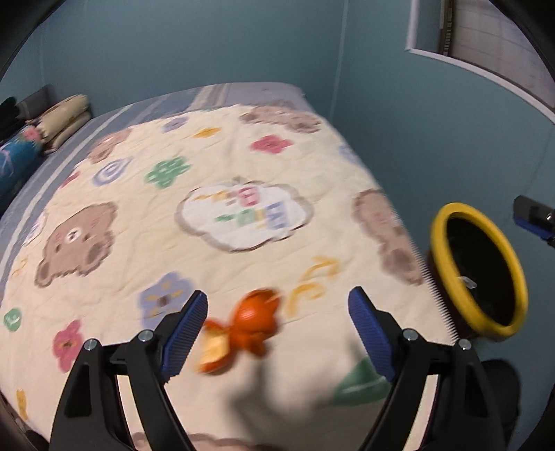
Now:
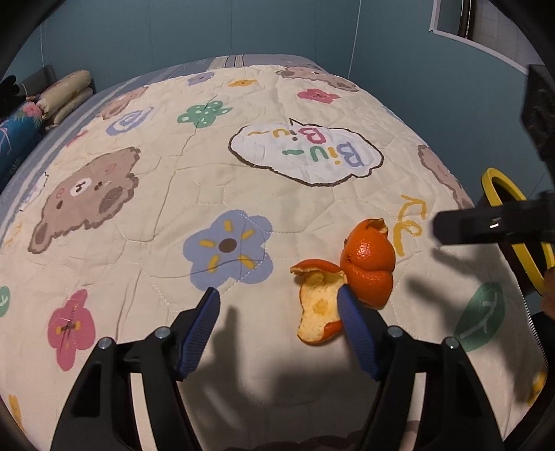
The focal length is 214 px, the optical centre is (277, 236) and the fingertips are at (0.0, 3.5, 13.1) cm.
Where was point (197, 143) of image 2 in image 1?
[157, 205]
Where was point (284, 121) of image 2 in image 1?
[228, 181]
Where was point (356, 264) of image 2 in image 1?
[238, 325]
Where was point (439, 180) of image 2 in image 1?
[370, 232]
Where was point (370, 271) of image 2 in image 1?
[249, 332]
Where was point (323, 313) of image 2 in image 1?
[215, 354]
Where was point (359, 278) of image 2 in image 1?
[239, 336]
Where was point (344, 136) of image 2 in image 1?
[278, 195]
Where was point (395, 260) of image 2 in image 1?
[278, 323]
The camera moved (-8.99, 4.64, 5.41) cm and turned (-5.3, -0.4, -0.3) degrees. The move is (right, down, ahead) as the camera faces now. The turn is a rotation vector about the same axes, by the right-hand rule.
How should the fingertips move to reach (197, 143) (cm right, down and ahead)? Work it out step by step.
Same point in image 1: (157, 205)
Lens distortion: too large to triangulate
Depth ≈ 25.6 cm
Right of the camera ≈ -10.8 cm
Down from the camera ≈ -12.6 cm
From the fingertips = (right, down, depth) - fingertips = (-10.8, -12.6, 25.6) - (0.0, 3.5, 13.1) = (-10.8, -16.1, 12.5) cm
Between the fingers? no
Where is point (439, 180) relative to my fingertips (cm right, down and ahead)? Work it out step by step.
Same point in image 1: (370, 232)
Lens distortion: too large to triangulate
Depth ≈ 22.2 cm
Right of the camera ≈ 22.1 cm
Down from the camera ≈ -7.6 cm
From the fingertips = (right, down, depth) - fingertips = (22.1, -7.6, 22.2) - (0.0, 3.5, 13.1) = (22.1, -11.1, 9.1) cm
Between the fingers? no
